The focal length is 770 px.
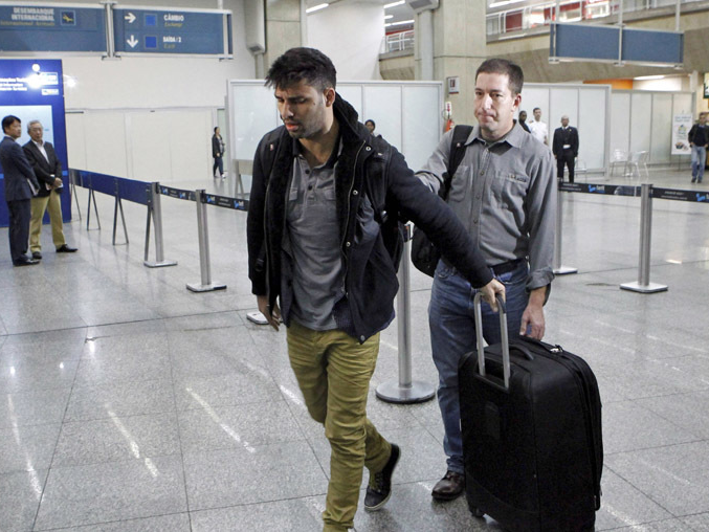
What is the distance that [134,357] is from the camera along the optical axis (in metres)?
5.22

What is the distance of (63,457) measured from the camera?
11.8 ft

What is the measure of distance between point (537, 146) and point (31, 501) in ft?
8.12

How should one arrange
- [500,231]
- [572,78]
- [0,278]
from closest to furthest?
[500,231] → [0,278] → [572,78]

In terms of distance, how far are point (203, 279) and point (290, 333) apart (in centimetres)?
494

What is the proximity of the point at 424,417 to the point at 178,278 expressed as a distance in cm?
469

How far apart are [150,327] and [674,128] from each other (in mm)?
22301

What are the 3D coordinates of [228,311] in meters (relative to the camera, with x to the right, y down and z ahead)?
(-1.06, 0.39, 6.49)

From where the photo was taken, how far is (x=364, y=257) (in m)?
2.42

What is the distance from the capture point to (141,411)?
4191 millimetres

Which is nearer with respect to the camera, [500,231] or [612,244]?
[500,231]

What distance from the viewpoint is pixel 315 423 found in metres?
3.92

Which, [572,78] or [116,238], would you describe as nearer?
[116,238]

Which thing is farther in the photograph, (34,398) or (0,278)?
(0,278)

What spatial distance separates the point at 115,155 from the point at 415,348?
20.8 meters

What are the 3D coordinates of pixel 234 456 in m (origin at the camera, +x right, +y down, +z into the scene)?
(-0.56, 0.88, 3.56)

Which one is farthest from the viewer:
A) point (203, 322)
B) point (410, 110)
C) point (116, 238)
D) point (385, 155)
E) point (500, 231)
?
point (410, 110)

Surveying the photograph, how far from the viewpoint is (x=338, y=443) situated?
100 inches

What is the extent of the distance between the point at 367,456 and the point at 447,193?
1047mm

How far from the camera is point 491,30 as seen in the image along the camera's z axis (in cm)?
2677

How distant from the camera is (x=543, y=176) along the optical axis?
2.83m

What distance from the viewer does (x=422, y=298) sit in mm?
6787

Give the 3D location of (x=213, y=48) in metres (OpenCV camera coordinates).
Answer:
(-2.34, -3.60, 12.73)
